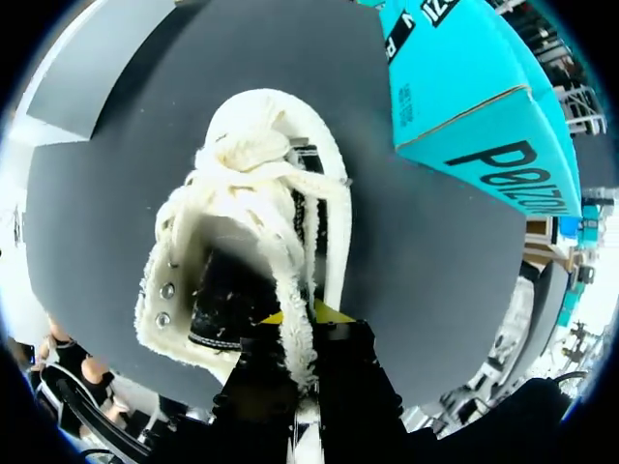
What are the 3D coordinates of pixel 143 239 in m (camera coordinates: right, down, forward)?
(-0.171, 0.010, 0.160)

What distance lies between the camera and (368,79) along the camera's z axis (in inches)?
7.10

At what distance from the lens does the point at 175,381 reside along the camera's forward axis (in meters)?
0.17

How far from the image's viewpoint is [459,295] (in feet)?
0.72

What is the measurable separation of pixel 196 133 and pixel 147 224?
10.4 centimetres

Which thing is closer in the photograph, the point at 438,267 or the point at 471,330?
the point at 438,267

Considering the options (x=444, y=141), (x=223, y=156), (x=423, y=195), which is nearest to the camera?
(x=223, y=156)

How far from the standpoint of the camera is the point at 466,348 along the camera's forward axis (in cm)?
23.8

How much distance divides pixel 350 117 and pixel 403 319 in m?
0.23

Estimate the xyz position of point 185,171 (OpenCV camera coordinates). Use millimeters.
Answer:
(-118, -55, 164)

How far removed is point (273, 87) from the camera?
6.63 inches

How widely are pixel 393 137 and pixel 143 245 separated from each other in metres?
0.28

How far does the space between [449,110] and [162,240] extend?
191 millimetres

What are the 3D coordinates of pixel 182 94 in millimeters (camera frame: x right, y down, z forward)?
(-139, -147, 155)

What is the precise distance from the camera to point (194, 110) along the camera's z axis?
6.28 inches

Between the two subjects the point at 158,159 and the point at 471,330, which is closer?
the point at 158,159

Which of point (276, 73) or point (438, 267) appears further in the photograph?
point (438, 267)

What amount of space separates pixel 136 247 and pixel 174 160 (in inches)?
3.95

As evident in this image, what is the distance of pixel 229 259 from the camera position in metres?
0.10

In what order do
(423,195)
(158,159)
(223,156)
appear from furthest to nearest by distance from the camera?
(423,195) → (158,159) → (223,156)

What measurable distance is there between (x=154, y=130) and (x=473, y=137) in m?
0.30

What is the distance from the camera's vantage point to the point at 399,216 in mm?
196

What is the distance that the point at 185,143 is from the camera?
0.16 meters
